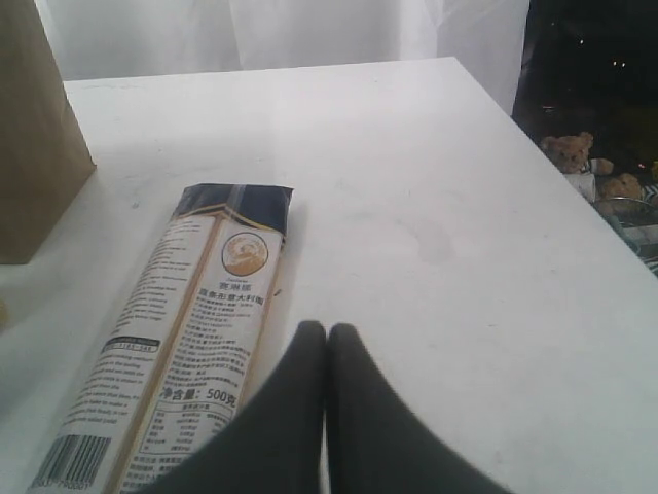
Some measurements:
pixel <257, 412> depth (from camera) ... 3.1 in
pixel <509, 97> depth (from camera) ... 32.2 in
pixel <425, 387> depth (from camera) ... 11.0 in
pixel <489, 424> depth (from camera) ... 10.3 in
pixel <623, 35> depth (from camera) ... 82.0 in
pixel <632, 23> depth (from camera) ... 82.7 in
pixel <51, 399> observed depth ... 11.1 in
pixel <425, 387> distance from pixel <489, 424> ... 1.5 in
